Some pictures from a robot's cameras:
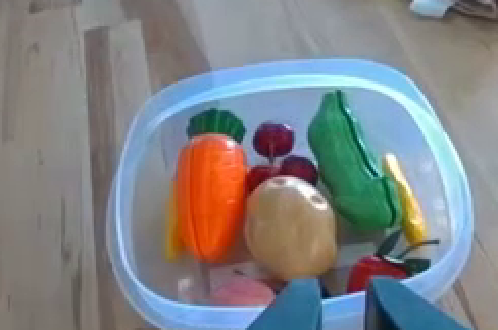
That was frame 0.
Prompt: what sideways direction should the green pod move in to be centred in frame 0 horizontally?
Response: left

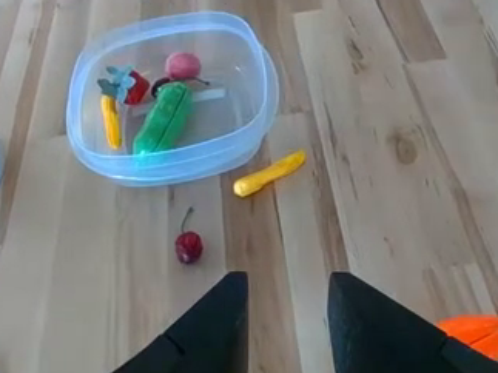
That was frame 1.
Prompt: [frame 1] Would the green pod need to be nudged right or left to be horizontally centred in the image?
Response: right

